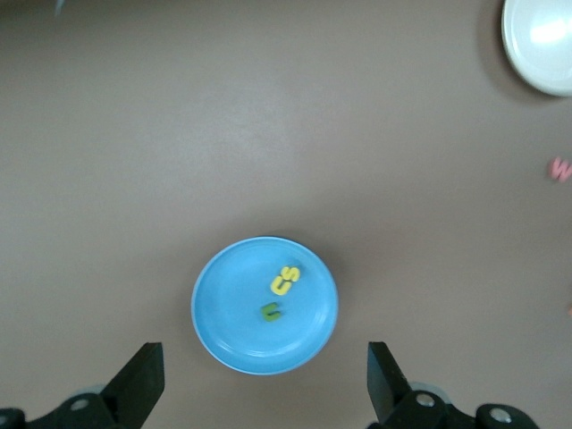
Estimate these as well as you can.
Pixel <469, 358> sits 0.544 m from the camera.
Measured from the camera, the olive arch near <272, 311> is 0.493 m away.
Pixel <476, 152> has a depth from the camera of 0.500 m.
